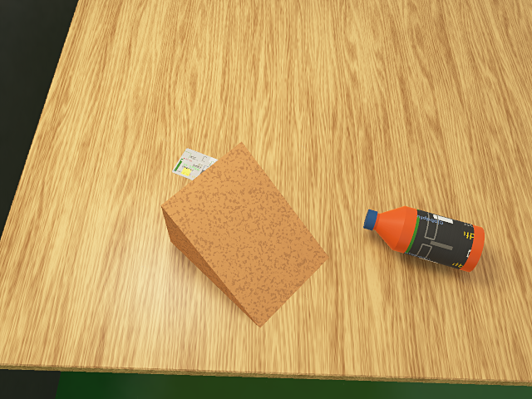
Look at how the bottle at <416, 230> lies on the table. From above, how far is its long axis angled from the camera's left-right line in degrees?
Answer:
17
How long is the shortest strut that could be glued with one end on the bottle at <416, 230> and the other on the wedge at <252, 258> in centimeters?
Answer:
6.8
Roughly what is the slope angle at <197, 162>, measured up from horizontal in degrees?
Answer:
0
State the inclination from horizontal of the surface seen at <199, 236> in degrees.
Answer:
30
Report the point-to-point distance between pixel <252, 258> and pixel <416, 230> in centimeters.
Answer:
23.6
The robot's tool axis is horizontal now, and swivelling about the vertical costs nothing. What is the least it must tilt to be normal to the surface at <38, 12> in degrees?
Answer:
0
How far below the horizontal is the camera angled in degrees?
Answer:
59
